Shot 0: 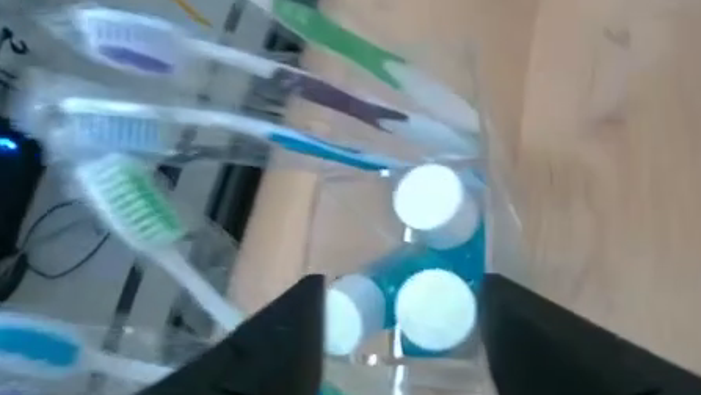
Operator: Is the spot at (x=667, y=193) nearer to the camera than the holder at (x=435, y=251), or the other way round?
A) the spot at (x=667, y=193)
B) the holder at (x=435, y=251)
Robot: B) the holder at (x=435, y=251)
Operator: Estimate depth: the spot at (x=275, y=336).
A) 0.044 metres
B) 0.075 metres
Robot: B) 0.075 metres
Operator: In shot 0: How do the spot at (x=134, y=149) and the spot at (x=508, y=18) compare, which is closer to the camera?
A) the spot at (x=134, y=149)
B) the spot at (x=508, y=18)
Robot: A) the spot at (x=134, y=149)
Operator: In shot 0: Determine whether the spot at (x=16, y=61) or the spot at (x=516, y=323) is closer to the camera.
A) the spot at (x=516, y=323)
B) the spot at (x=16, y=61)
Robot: A) the spot at (x=516, y=323)
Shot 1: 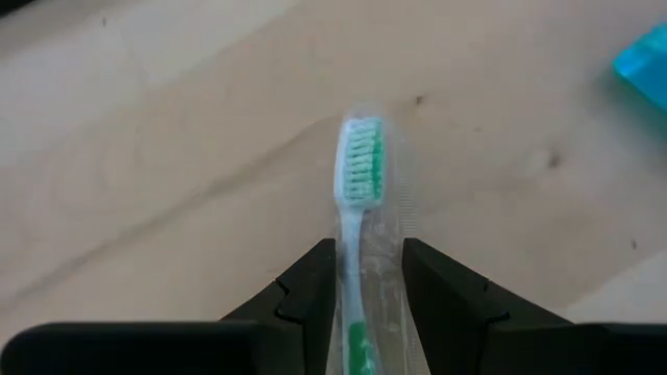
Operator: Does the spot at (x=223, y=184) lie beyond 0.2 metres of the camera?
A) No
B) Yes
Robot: A) No
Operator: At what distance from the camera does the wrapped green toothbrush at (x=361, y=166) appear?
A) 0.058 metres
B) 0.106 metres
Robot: B) 0.106 metres
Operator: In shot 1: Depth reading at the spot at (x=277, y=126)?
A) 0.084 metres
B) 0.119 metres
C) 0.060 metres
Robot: B) 0.119 metres
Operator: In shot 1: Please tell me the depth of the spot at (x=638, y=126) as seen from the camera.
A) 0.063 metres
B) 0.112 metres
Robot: B) 0.112 metres
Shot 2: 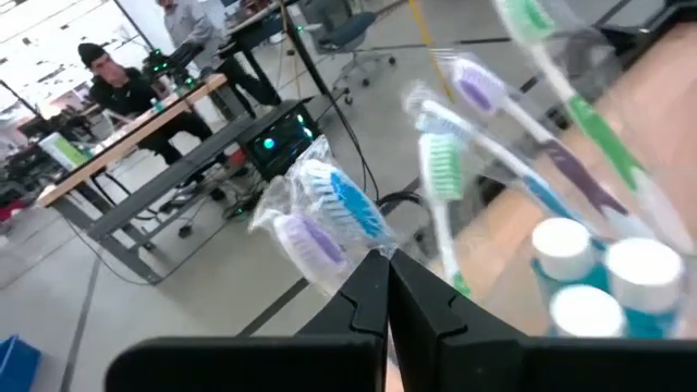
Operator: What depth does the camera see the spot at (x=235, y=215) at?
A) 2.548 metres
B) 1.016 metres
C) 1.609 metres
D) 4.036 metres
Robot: A) 2.548 metres
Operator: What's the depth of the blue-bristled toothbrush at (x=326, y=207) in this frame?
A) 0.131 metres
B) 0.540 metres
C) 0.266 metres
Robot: A) 0.131 metres
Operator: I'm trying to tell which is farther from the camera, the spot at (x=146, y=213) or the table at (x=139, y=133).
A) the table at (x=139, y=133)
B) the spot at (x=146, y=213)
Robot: B) the spot at (x=146, y=213)
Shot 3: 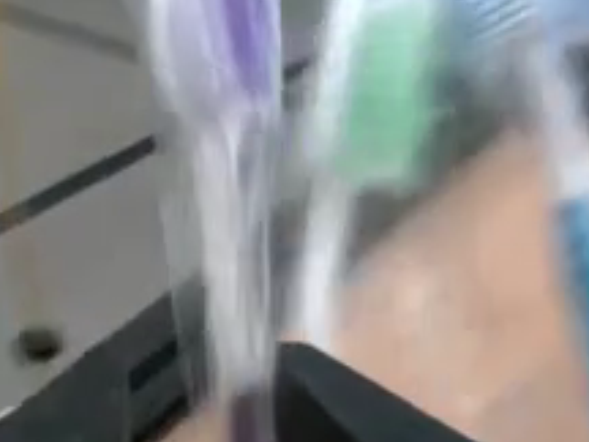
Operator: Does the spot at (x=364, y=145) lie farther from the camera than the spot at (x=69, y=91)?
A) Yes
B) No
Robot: B) No
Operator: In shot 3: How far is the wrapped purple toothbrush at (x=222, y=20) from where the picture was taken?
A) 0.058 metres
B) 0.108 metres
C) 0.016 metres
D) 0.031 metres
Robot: B) 0.108 metres
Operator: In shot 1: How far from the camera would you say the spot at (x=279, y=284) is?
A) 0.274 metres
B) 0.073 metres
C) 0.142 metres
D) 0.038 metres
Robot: B) 0.073 metres
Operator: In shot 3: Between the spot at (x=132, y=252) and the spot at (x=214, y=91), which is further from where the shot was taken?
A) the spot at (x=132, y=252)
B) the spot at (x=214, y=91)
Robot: A) the spot at (x=132, y=252)
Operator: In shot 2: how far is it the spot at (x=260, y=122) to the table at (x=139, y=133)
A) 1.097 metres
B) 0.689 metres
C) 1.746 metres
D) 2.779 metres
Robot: B) 0.689 metres
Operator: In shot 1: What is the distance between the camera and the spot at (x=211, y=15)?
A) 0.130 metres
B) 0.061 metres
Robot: A) 0.130 metres
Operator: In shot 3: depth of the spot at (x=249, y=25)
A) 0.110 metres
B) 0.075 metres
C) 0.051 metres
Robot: A) 0.110 metres
